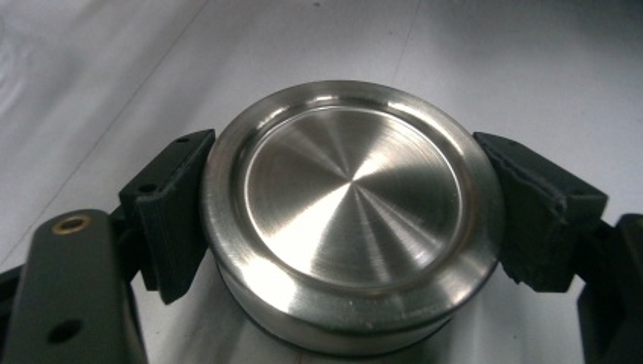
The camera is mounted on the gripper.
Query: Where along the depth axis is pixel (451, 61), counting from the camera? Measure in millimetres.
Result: 141 mm.
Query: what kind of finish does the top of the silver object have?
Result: brushed, with streaks of light fanning out from the center
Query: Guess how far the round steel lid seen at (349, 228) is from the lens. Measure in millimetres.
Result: 74 mm.
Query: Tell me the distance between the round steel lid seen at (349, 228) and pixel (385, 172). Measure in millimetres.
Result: 17 mm.
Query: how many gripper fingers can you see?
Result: there are two gripper fingers, one on each side.
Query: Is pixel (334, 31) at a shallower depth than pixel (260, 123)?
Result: No.
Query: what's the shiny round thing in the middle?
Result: a round metal lid or container
